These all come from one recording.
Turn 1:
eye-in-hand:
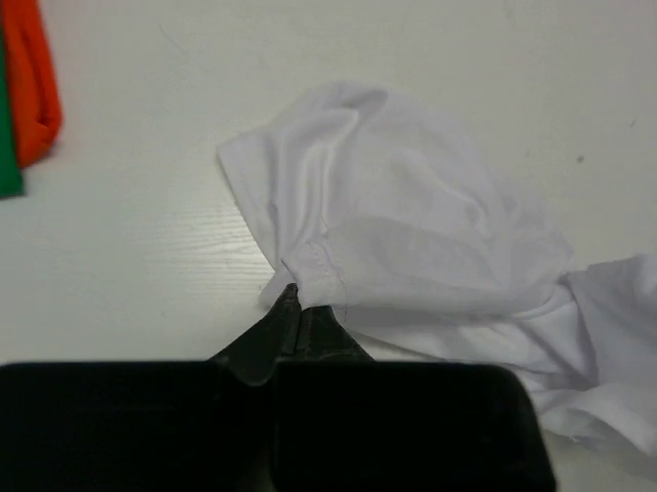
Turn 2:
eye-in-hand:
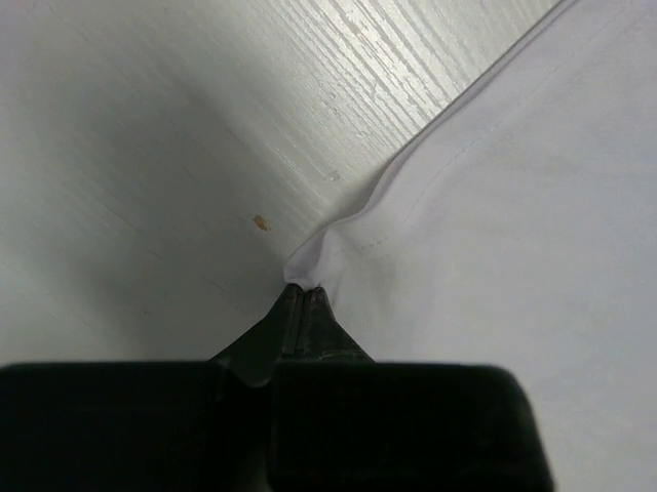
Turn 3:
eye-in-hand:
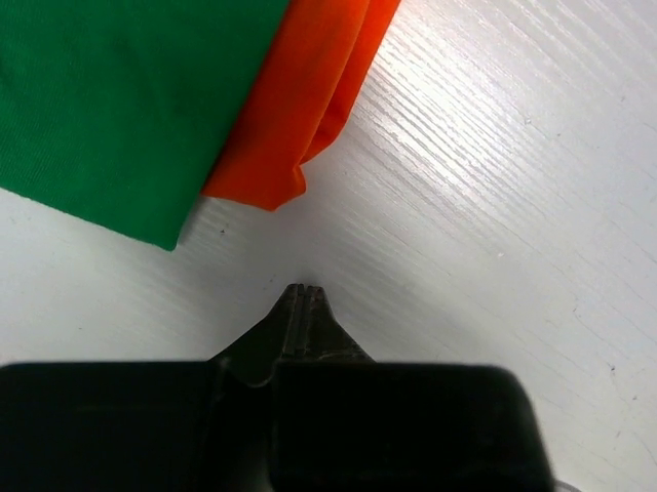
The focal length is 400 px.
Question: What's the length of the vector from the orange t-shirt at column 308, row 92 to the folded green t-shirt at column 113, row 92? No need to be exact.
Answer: 5 cm

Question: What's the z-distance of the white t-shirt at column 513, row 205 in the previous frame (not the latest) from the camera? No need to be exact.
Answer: 14 cm

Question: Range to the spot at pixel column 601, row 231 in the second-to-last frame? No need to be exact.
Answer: 15 cm

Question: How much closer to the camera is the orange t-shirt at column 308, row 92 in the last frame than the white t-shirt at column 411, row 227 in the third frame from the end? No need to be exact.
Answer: 21 cm

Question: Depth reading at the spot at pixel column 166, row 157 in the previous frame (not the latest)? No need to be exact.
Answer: 12 cm

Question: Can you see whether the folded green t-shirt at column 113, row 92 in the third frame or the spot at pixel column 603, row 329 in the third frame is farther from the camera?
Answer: the spot at pixel column 603, row 329 in the third frame

